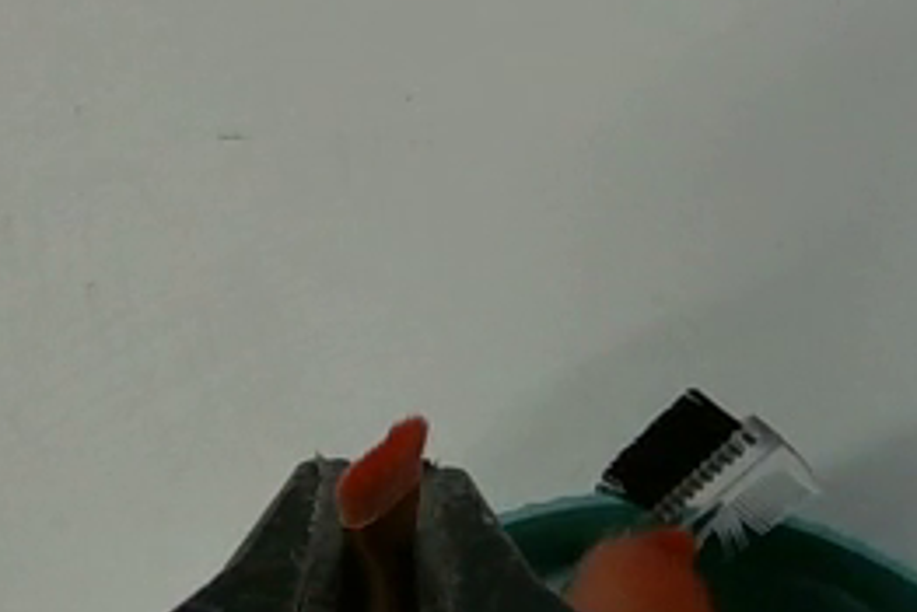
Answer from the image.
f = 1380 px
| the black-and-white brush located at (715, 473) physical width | 2.4 centimetres |
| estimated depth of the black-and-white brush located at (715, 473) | 20.5 centimetres |
